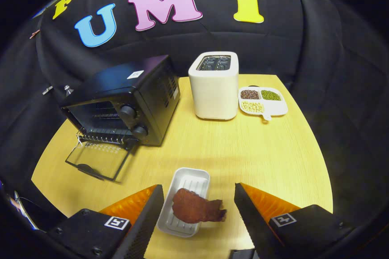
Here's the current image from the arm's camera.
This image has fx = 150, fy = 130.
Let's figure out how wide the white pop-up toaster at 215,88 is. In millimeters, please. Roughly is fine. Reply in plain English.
The white pop-up toaster at 215,88 is roughly 116 mm across.

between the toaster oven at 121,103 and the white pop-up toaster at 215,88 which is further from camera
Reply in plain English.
Out of the toaster oven at 121,103 and the white pop-up toaster at 215,88, the one further from the camera is the white pop-up toaster.

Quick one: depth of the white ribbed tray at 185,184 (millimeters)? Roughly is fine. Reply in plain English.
As far as I can tell, the white ribbed tray at 185,184 is 269 mm from the camera.

